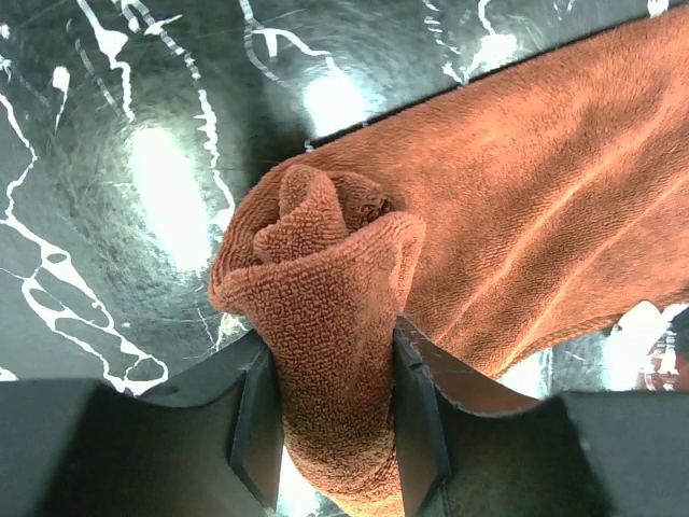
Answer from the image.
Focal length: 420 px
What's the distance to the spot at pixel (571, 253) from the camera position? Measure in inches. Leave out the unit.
7.7

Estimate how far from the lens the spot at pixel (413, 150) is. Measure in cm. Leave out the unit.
15.8

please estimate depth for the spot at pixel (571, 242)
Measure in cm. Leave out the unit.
19.5

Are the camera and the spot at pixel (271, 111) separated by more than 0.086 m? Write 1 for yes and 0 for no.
1

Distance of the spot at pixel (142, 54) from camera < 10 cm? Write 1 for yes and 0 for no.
0

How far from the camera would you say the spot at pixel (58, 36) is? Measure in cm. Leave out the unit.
13.3

